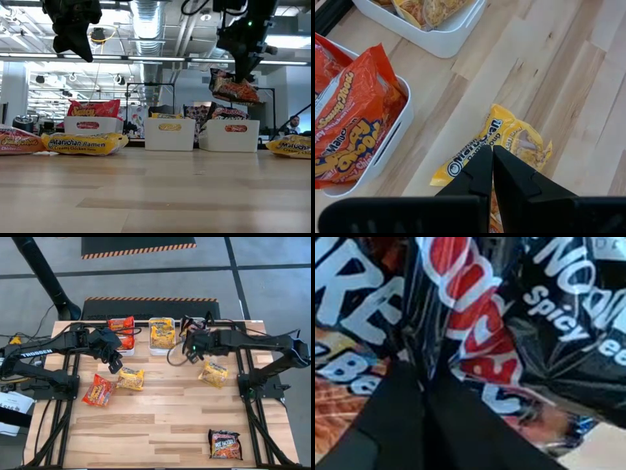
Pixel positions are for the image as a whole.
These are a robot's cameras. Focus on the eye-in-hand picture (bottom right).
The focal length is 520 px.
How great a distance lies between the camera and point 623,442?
1.129 feet

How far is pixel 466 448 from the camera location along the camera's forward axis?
0.235 ft

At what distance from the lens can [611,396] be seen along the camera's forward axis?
5.05 inches

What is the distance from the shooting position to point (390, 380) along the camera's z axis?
9.4 cm

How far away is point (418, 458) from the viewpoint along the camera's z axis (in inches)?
2.70

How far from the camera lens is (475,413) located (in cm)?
8.3

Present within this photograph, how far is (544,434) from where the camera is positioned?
0.132 m

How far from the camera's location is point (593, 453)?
1.099 ft

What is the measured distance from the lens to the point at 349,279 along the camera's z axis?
101 mm
